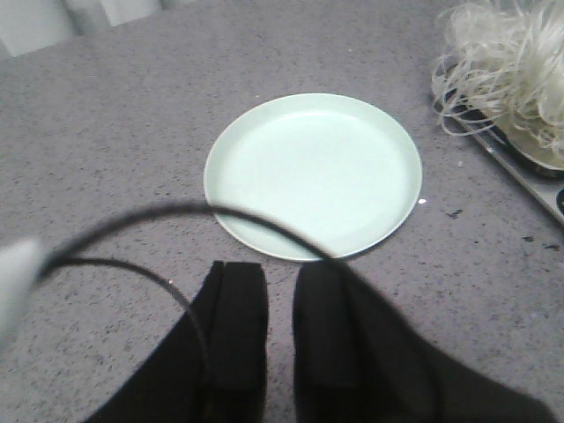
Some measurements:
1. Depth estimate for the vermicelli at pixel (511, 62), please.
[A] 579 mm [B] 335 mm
B
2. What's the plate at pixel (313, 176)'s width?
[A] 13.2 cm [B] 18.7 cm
B
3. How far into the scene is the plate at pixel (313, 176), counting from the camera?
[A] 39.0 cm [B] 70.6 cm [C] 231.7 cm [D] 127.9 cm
A
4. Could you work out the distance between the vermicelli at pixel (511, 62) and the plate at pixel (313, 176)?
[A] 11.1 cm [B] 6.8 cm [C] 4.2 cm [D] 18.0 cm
D
